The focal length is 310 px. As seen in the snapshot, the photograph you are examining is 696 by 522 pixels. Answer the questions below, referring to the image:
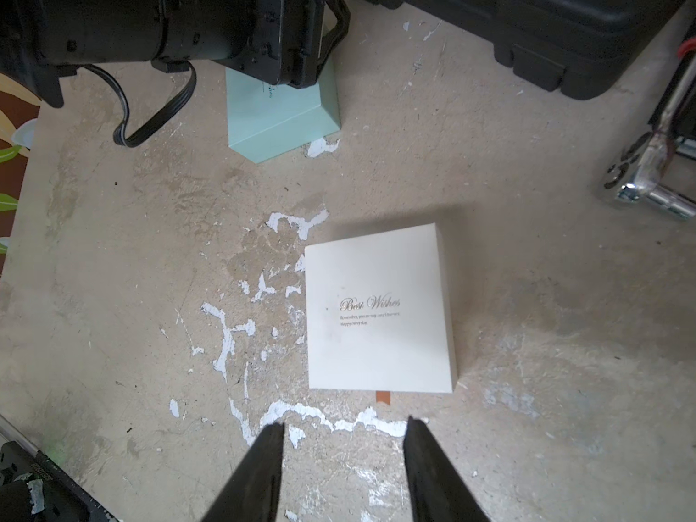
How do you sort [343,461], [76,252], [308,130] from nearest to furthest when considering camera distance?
[343,461], [308,130], [76,252]

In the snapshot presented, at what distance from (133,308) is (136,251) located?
0.06 metres

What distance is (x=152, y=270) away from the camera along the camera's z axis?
13.36 inches

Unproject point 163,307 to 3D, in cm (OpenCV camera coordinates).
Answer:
(-19.7, 4.6, 32.5)

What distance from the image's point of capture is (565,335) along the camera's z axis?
18.4 cm

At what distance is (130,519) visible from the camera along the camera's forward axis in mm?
306

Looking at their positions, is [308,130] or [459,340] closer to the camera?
[459,340]

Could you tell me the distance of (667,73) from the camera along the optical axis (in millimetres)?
182

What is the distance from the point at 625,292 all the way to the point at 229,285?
0.29 meters

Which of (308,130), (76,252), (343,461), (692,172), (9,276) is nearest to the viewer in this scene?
(692,172)

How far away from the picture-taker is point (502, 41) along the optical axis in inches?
7.47

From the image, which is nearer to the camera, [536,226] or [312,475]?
[536,226]

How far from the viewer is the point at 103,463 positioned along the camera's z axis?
1.092 ft

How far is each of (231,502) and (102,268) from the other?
425 mm

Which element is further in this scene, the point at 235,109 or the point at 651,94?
the point at 235,109

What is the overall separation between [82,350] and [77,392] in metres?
0.05

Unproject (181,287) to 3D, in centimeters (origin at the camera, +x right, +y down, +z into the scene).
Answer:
(-17.3, 2.6, 31.8)

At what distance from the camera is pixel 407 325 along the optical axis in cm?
18.5

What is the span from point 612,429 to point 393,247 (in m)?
0.15

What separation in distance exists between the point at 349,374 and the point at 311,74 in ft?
0.61

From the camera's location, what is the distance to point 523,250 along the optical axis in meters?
0.20

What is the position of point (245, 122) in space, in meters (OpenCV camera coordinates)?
(-0.086, -0.108, 0.258)

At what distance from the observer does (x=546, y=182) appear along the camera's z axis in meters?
0.20
